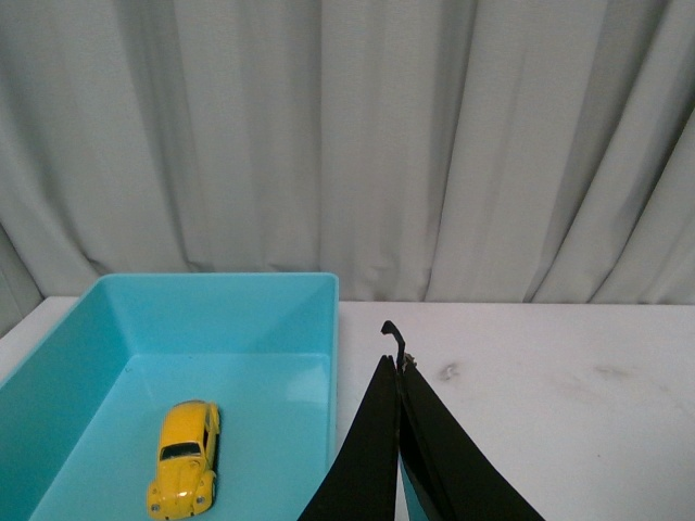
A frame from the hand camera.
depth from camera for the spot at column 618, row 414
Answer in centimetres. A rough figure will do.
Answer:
42
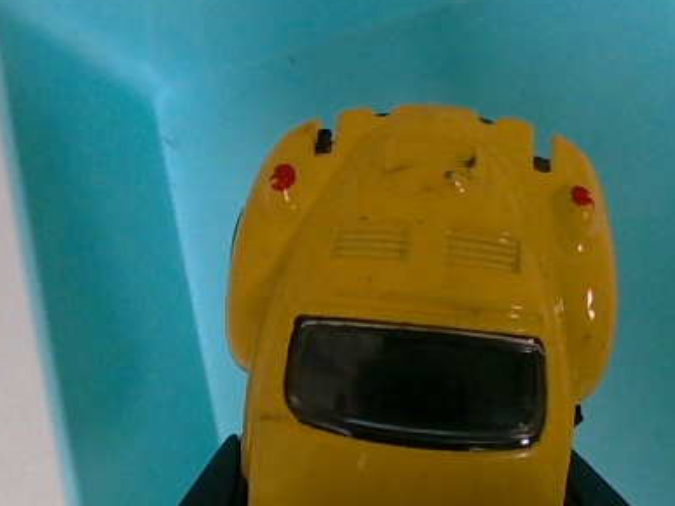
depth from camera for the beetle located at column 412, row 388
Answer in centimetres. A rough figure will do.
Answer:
7
